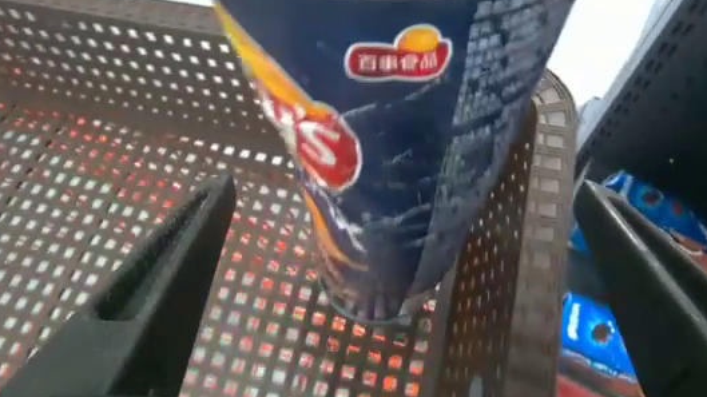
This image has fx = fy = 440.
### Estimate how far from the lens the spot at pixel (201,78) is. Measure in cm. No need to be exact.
Approx. 26 cm

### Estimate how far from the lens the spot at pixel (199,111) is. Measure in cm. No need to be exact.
Approx. 28 cm

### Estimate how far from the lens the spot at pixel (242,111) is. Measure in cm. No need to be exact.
Approx. 27 cm

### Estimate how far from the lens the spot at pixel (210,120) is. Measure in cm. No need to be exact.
Approx. 29 cm

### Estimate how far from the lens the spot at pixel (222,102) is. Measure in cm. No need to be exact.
Approx. 27 cm

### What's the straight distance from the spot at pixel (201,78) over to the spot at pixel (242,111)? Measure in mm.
Approx. 30 mm

